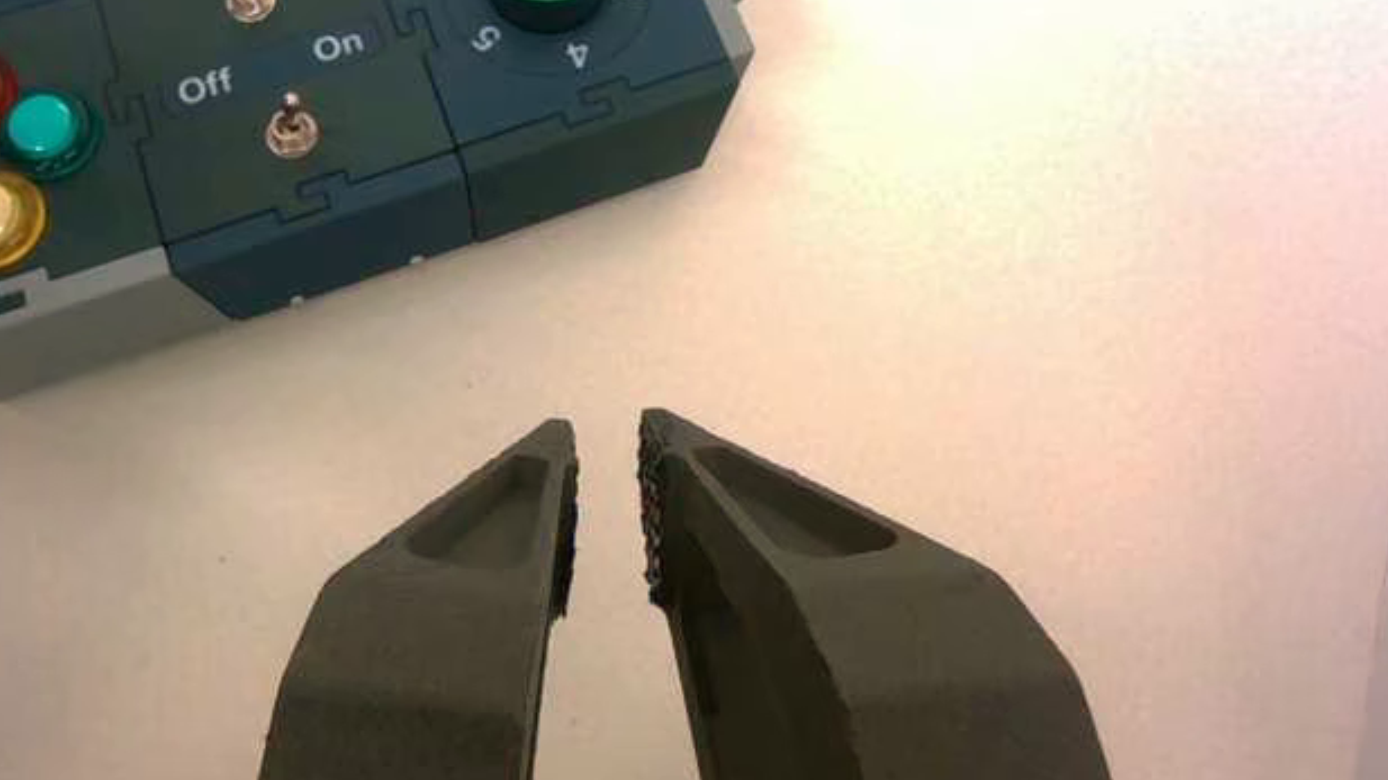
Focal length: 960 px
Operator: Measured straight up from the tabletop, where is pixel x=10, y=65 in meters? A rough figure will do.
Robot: About 0.09 m.
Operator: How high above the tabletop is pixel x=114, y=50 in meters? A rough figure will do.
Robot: About 0.09 m.
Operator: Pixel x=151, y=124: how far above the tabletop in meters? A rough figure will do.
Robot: About 0.09 m.
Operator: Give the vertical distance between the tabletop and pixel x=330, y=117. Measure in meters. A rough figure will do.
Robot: About 0.09 m.
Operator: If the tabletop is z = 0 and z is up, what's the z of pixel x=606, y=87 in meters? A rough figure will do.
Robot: About 0.09 m.
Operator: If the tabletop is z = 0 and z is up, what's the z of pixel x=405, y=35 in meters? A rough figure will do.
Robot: About 0.09 m.
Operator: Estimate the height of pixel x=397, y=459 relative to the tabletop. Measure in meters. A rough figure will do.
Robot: About 0.00 m.
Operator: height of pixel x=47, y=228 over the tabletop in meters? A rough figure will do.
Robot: About 0.09 m.
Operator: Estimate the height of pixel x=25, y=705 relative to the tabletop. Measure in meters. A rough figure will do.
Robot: About 0.00 m.
